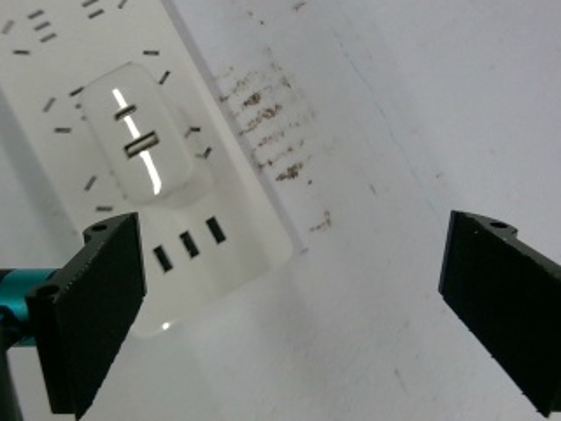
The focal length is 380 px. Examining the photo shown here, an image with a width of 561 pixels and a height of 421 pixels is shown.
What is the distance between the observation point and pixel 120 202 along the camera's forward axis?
172mm

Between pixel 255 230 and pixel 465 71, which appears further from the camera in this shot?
pixel 465 71

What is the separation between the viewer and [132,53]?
17.5 cm

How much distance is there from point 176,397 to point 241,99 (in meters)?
0.165

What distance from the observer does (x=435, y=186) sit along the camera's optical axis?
0.726 feet

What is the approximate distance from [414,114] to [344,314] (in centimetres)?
11.9

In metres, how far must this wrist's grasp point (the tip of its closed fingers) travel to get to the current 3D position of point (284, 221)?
0.097

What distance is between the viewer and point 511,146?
22.8 centimetres

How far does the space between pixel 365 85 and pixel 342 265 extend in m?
0.102

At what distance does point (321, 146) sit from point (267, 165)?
0.106ft

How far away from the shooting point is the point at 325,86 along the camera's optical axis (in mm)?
216

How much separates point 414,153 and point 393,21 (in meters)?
0.077

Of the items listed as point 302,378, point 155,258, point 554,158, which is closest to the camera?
point 155,258

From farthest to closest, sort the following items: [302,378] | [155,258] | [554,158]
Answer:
[554,158] > [302,378] > [155,258]

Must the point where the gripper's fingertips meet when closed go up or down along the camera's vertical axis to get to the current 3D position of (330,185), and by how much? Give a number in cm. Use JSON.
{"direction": "up", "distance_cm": 2.0}

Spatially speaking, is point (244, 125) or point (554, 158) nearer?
point (244, 125)

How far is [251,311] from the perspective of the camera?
205mm

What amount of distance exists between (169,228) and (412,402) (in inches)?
6.40

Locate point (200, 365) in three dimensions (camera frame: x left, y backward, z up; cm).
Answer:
(4.3, -20.1, -8.3)

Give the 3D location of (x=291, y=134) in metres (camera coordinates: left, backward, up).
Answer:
(-0.006, -0.212, 0.042)

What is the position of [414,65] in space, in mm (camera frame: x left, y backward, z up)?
(-76, -223, 83)

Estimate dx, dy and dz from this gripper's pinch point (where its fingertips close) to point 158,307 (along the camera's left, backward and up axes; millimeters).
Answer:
(56, -59, -38)

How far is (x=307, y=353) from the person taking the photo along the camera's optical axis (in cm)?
20.8

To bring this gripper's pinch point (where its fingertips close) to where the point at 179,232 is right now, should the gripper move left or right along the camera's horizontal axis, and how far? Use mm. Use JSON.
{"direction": "left", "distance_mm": 47}

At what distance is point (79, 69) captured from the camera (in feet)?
0.562

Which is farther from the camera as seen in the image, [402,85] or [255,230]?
[402,85]

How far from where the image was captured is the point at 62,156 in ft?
0.556
